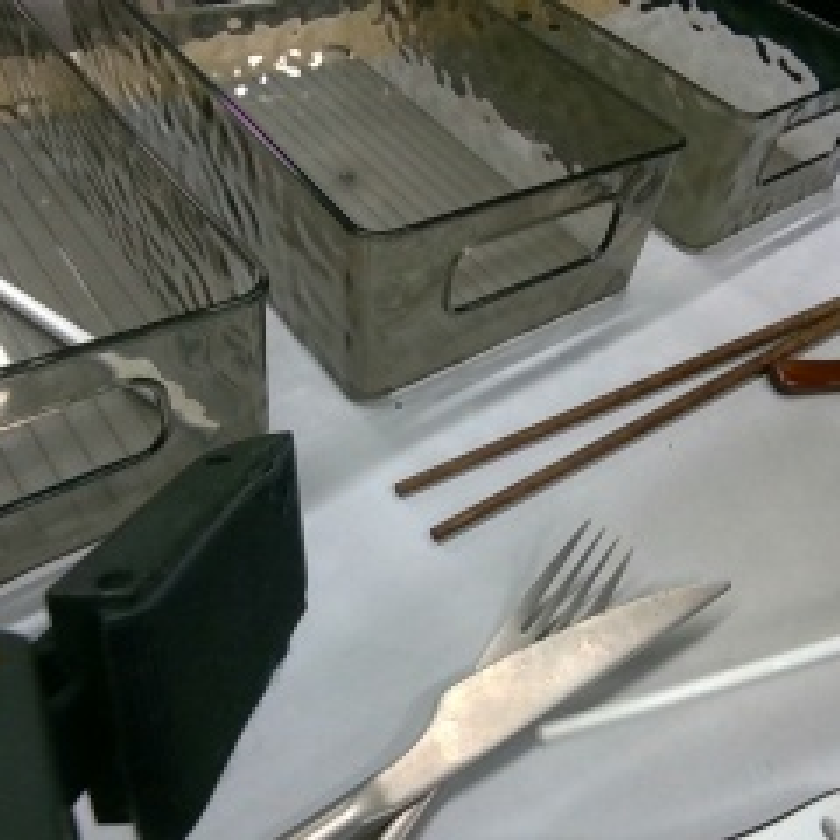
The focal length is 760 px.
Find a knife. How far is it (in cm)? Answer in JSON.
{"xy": [491, 705], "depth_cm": 20.7}
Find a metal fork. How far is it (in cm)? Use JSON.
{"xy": [551, 610], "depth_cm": 23.6}
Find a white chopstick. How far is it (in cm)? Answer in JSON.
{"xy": [586, 726], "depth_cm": 21.7}
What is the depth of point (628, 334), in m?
0.34
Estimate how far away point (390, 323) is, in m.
0.25
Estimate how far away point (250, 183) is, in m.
0.27
